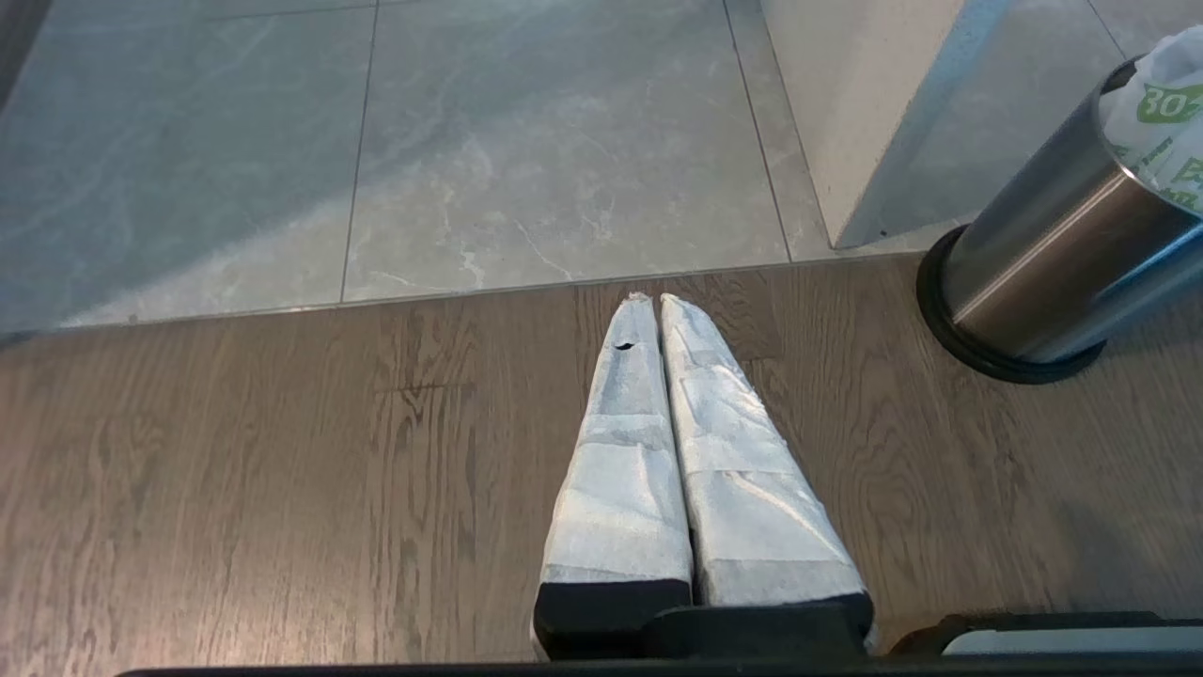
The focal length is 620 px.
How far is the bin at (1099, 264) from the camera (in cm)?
59.4
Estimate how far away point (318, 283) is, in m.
0.831
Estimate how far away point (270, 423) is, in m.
0.749
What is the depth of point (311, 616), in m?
0.657
